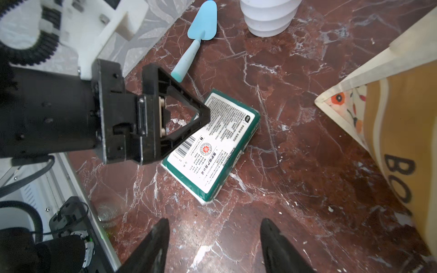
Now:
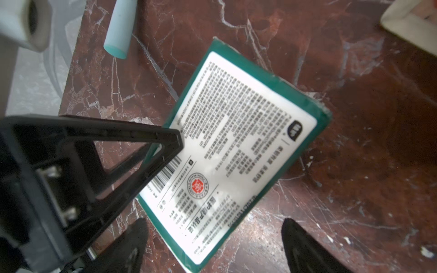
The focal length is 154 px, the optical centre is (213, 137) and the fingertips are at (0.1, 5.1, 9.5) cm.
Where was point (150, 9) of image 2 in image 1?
[201, 62]
